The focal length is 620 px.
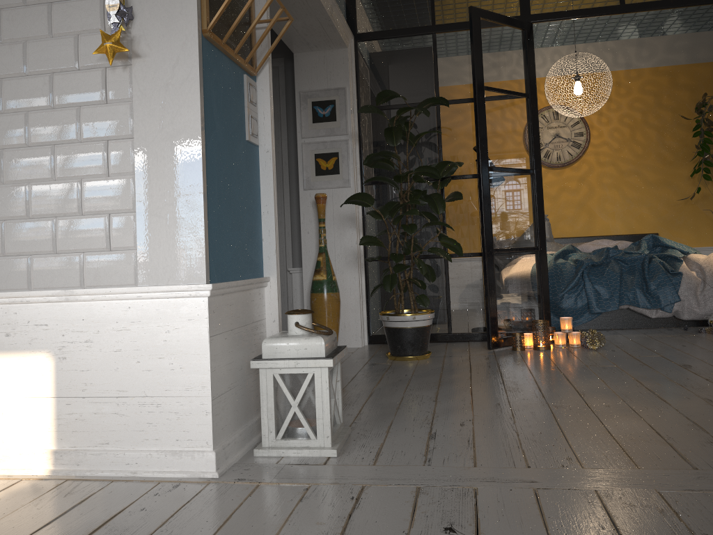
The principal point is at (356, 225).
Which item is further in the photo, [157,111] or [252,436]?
[252,436]

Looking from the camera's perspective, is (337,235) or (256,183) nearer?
(256,183)

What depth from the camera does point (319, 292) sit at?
4.26 m

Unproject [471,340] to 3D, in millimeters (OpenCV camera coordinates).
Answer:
(838, 846, 4509)

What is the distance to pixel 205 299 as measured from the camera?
194 cm

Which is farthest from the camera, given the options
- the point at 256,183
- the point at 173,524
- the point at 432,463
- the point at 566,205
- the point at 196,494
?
the point at 566,205

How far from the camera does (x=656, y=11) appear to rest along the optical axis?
6.16m

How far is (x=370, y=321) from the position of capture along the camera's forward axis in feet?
15.3

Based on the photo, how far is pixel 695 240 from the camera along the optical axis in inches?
266

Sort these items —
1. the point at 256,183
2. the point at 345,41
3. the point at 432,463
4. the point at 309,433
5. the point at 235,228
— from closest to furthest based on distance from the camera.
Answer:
the point at 432,463 < the point at 309,433 < the point at 235,228 < the point at 256,183 < the point at 345,41

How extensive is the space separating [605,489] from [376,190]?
127 inches

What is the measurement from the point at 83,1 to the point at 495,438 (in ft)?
6.70

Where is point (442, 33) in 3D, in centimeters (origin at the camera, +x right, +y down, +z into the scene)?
(65, -145, 465)

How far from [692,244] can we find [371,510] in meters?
6.33

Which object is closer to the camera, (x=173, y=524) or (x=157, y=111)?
(x=173, y=524)

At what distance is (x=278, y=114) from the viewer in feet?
16.6

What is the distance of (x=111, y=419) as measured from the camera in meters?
1.98

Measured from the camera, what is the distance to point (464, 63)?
462 cm

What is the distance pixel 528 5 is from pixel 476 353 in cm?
256

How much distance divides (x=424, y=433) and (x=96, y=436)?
1126 millimetres

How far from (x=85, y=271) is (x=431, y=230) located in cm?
298

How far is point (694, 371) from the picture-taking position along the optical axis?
313 centimetres

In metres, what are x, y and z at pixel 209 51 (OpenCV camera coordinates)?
(-0.49, -0.59, 2.07)
